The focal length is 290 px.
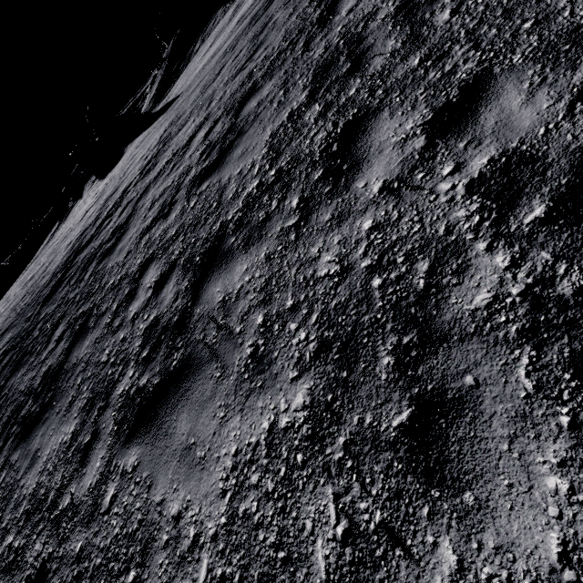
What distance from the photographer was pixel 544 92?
187 cm

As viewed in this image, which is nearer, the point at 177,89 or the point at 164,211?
the point at 164,211

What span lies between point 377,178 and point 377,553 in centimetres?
248

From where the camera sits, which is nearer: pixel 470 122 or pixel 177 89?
pixel 470 122

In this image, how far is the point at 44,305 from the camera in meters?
9.62

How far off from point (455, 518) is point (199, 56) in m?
27.8

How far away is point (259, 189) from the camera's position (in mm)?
3762

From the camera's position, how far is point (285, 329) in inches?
94.3

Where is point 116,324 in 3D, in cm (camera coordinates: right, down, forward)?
(-295, 56, 491)

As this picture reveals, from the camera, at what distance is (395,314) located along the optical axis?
1844 millimetres

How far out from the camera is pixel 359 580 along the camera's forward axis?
4.53 feet

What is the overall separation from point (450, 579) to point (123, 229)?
28.6 feet

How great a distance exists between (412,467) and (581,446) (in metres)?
0.67

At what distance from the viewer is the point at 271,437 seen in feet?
6.66

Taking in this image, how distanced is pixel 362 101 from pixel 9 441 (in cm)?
847

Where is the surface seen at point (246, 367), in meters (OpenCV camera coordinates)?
(-0.39, 0.65, 2.49)

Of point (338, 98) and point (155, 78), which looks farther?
point (155, 78)

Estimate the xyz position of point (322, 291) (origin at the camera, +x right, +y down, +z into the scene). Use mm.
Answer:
(250, 4, 2316)

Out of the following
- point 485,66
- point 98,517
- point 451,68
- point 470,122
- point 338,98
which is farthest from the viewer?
point 338,98

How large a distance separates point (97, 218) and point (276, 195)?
35.4ft

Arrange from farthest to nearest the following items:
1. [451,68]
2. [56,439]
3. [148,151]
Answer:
[148,151]
[56,439]
[451,68]

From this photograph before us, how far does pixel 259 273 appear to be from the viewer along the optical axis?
297 cm

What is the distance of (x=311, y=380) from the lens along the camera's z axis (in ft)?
6.64
